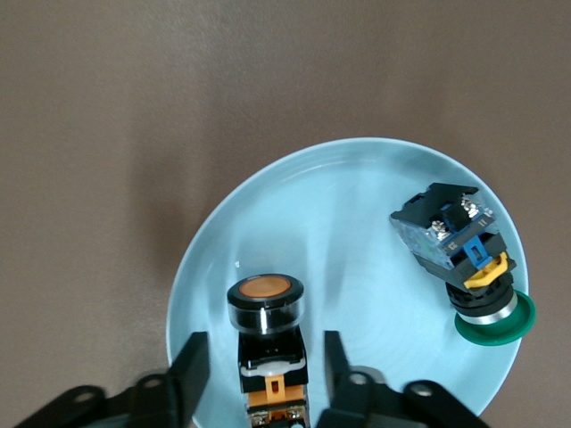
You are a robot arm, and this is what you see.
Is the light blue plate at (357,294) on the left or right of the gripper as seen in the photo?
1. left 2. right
2

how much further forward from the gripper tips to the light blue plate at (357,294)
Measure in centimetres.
2.0cm.

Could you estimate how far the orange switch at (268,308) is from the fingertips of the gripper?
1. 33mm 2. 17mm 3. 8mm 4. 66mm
1

